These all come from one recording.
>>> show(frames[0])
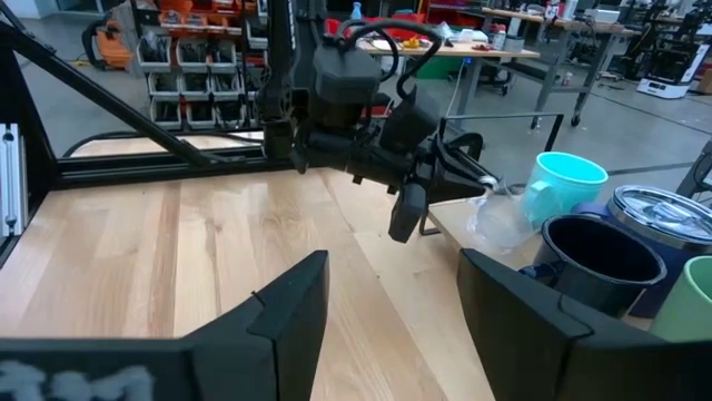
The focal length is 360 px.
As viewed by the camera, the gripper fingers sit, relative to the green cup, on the left.
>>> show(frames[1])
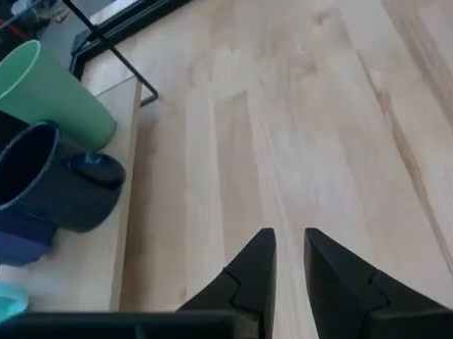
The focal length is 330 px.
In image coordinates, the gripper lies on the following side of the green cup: right.
